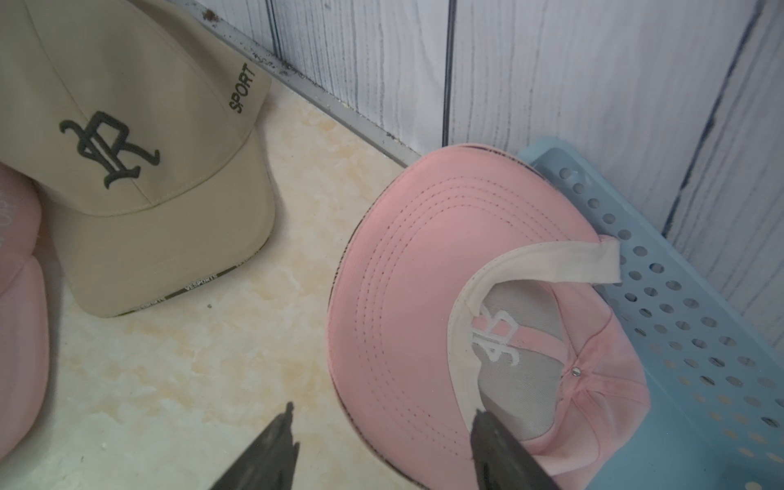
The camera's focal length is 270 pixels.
If the white stitched logo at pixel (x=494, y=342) tows the beige cap at pixel (x=132, y=99) behind it, which way is the pair heading in the image, right or left?

right

Pushing the brim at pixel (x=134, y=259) rightward: does that bring it nearer the image centre?

yes

A scan reads the image's pixels row by row starting from the top. Which does it reach first, the brim or the white stitched logo?

the brim

Counting the white stitched logo and the brim, how many lie further left in the image than the brim: one or none?

none

From the viewpoint of someone looking out from the camera, is the beige cap at pixel (x=132, y=99) on their left or right?

left

